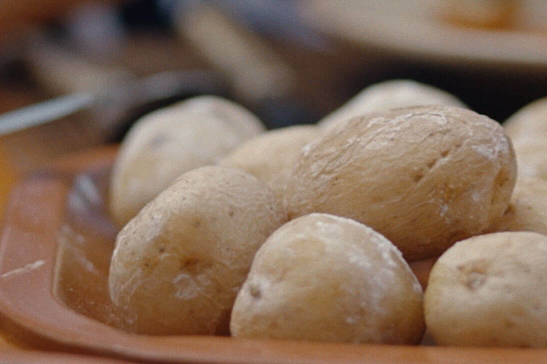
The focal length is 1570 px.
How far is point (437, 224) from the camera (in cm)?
41.6
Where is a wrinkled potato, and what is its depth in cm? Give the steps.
Location: (410, 175)
Opposite edges: (291, 177), (516, 173)
Size in pixels = √((516 − 291)² + (177 − 173)²) = 225 px
Real size ≈ 6.0 cm
Depth = focal length × real size / size in pixels = 1570 × 6.0 / 225 = 41.9 cm
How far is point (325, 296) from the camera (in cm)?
38.3
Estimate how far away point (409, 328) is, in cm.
39.5
